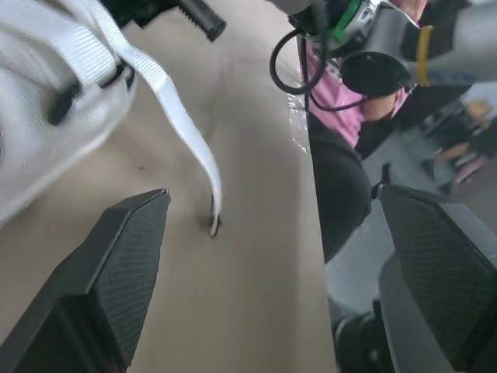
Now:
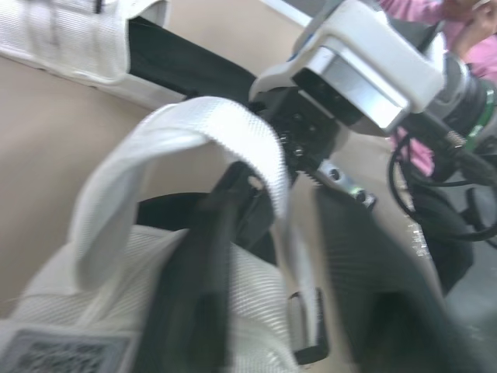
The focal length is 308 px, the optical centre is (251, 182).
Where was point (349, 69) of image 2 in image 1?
out of view
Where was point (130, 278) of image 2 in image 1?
out of view
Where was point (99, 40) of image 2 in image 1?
out of view
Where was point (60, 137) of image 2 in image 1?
out of view
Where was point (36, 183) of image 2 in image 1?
out of view
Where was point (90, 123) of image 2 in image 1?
out of view
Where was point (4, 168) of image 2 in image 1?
out of view
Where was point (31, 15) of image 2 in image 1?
out of view
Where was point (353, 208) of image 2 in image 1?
on the gripper
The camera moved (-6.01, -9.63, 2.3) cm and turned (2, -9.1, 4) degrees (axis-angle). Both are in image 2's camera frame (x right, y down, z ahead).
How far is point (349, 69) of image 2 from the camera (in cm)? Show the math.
In image 1: out of view, so can't triangulate
Depth by eye ≈ 10.1 cm
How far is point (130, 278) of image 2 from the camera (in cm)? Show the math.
In image 1: out of view, so can't triangulate
Depth by eye ≈ 9.0 cm
